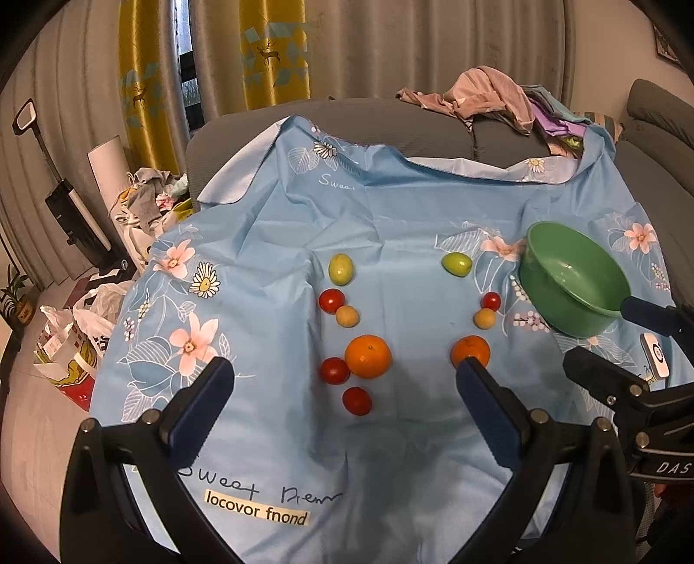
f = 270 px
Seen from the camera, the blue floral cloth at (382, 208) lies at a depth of 51.4 centimeters.
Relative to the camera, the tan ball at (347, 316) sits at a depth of 30.8 centimeters.
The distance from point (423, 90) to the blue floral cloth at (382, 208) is 75.9 centimeters.
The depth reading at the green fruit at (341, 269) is 35.4 centimeters.
